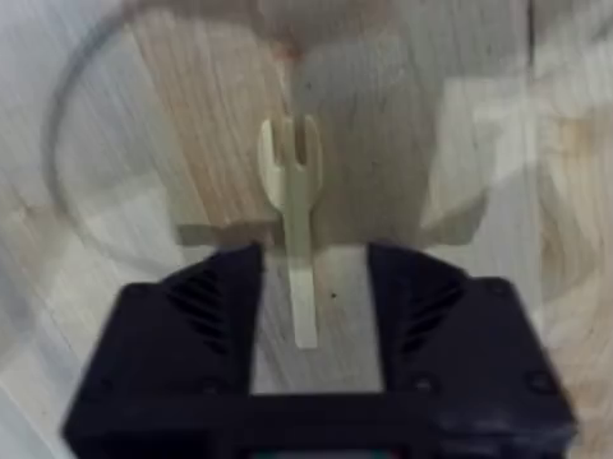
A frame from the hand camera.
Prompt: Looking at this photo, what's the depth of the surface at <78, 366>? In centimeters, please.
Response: ~24.5 cm

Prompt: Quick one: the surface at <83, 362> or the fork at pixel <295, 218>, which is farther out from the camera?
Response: The surface at <83, 362>

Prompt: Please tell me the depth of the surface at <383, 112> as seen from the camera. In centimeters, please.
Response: ~17.6 cm

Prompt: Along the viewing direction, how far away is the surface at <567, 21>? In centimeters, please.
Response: ~15.9 cm

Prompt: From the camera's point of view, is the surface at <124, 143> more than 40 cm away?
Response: Nope

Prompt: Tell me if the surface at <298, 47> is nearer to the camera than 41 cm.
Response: Yep

